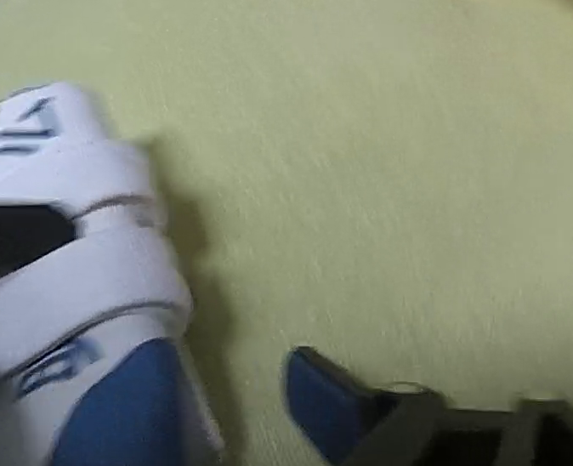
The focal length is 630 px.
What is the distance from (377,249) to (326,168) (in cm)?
4.8

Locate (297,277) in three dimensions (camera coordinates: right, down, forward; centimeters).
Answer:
(0.4, 1.6, 23.5)

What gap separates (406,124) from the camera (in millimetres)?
274

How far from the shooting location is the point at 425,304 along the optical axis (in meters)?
0.219

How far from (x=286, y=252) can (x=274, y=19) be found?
16.6 centimetres

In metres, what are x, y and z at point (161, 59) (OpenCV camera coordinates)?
(-0.068, -0.098, 0.352)

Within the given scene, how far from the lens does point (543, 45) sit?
0.923 feet

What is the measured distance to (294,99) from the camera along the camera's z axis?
11.78 inches

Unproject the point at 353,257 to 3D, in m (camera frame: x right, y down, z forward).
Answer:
(0.025, 0.009, 0.236)

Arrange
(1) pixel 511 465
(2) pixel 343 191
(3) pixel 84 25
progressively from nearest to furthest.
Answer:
(1) pixel 511 465 < (2) pixel 343 191 < (3) pixel 84 25

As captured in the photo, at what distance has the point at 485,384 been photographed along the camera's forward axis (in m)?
0.199

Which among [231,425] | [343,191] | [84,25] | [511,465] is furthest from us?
[84,25]

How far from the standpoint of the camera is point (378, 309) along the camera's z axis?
22.0 cm

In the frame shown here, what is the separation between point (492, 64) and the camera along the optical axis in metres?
0.287

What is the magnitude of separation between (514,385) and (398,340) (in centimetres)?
4.3

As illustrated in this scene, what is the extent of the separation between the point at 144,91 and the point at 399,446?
287mm

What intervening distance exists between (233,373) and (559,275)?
0.120 m

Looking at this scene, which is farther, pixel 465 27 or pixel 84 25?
pixel 84 25

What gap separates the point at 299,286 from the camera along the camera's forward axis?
0.233 meters

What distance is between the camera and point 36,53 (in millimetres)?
410

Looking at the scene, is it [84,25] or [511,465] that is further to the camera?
[84,25]

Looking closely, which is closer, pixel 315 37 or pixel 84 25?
pixel 315 37

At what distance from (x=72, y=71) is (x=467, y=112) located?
240 millimetres
